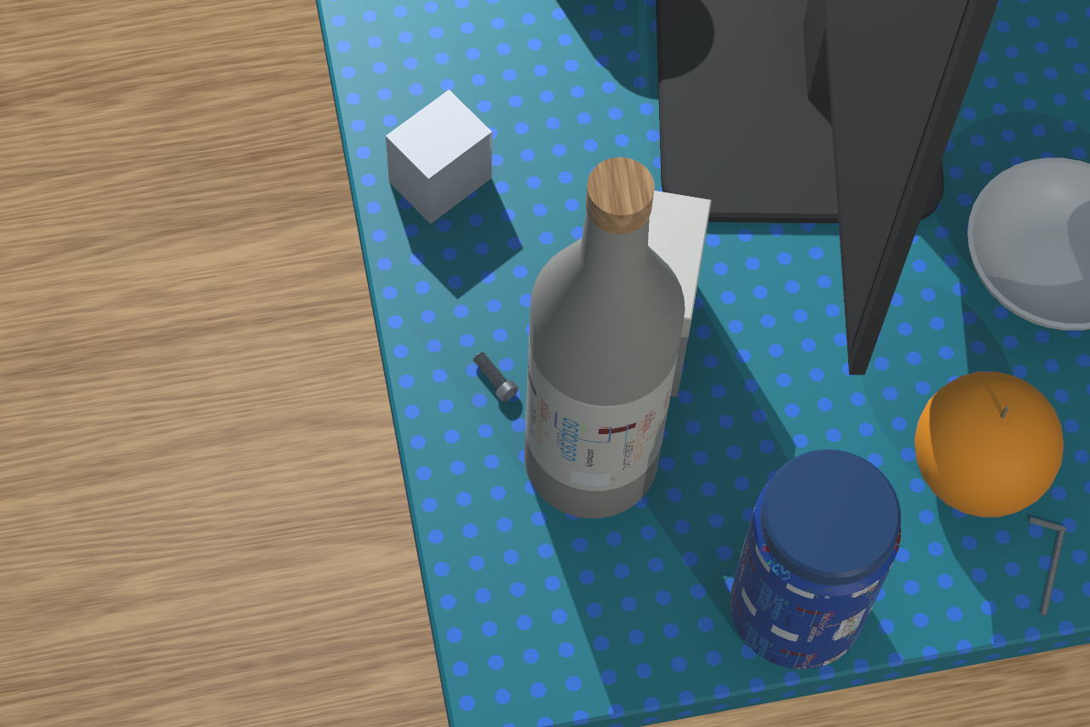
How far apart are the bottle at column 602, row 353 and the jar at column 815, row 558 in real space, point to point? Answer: 0.15 metres
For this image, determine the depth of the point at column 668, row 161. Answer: 1.33 metres
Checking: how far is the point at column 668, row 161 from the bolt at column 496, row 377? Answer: 0.18 metres
